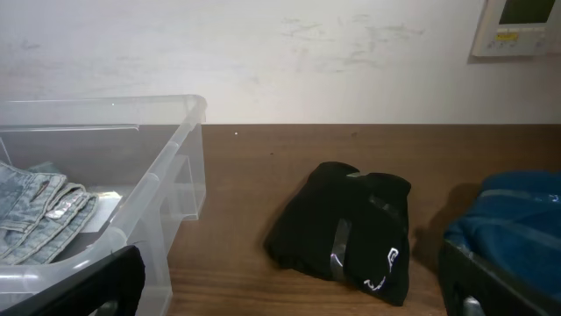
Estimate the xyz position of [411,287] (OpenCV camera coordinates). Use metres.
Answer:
(0.130, 0.127, 0.276)

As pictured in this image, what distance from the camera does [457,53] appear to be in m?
0.554

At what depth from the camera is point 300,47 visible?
55.7 centimetres

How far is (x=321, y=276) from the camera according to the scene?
0.915ft

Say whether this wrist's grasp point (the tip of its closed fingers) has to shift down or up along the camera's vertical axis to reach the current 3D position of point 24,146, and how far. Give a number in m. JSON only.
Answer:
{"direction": "up", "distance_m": 0.049}

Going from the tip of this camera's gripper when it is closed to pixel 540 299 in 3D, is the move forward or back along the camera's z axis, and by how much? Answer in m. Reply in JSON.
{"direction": "back", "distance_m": 0.035}

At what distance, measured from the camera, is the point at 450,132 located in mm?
583

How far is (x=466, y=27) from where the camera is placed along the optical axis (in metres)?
0.530

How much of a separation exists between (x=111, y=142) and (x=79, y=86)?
0.347 meters

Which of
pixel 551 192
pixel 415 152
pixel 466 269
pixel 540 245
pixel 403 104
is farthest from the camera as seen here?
pixel 403 104

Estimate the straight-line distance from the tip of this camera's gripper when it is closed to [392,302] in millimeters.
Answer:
211

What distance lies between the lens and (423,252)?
0.314m

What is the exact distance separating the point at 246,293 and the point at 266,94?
42.4 cm

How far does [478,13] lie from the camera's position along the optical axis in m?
0.518

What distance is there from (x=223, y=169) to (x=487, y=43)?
0.550 metres

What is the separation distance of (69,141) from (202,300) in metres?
0.278

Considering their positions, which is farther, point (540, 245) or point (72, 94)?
point (72, 94)

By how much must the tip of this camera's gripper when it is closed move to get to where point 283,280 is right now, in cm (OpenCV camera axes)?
(0.6, 9.0, 19.2)

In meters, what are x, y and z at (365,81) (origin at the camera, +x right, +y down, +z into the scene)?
(0.180, -0.156, 0.586)

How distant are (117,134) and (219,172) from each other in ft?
0.527

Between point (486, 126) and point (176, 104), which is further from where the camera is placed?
point (486, 126)

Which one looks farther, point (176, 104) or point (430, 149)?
point (430, 149)

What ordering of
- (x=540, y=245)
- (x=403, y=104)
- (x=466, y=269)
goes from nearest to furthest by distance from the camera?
(x=466, y=269) → (x=540, y=245) → (x=403, y=104)

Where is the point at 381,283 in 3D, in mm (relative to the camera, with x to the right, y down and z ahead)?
(91, 111, 249)

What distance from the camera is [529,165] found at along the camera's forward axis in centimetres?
47.4

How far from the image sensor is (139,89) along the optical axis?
24.02 inches

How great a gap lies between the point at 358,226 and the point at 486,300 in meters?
0.216
